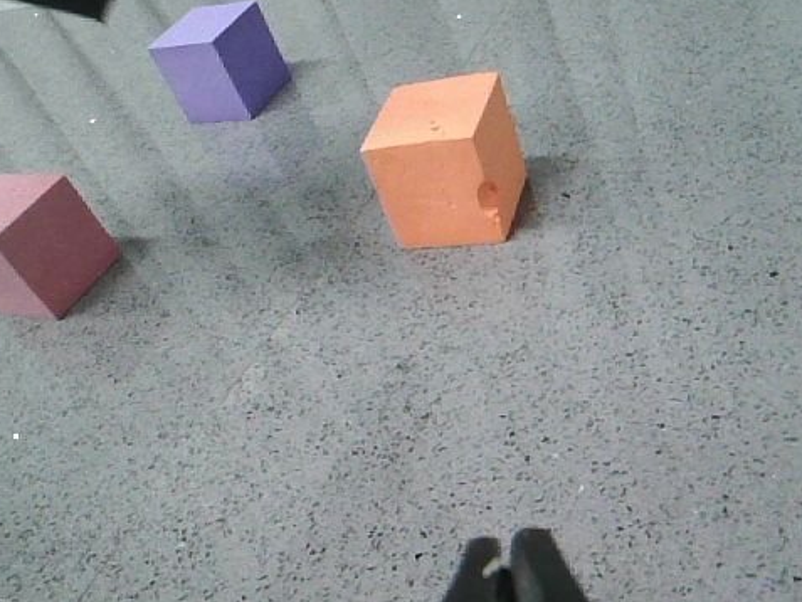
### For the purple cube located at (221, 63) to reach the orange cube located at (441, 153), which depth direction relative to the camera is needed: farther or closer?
closer

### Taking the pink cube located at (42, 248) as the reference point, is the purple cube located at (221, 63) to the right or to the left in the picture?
right

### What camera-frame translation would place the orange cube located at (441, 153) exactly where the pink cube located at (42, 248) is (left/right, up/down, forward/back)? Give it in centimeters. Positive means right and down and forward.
-22.8, 3.4, 7.5

